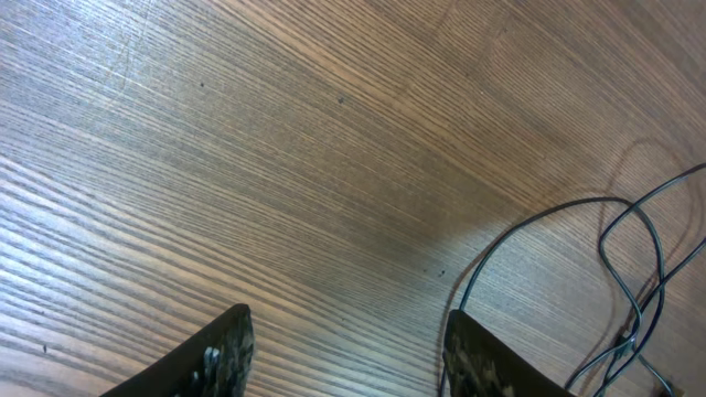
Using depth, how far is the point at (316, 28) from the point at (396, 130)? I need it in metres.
approx. 0.077 metres
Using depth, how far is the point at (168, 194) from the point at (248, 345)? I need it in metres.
approx. 0.139 metres
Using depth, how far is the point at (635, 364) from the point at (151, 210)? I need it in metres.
approx. 0.439 metres
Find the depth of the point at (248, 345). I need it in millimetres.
approx. 97 millimetres
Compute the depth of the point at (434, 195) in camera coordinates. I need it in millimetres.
approx. 247 millimetres
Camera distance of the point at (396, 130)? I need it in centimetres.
approx. 23.0 centimetres
